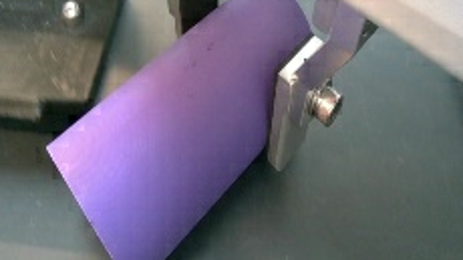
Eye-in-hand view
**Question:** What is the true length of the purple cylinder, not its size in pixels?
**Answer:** The longest measurement of the purple cylinder is around 3.6 inches.

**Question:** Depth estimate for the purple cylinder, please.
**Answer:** In this image, the depth of the purple cylinder is roughly 4.3 inches.

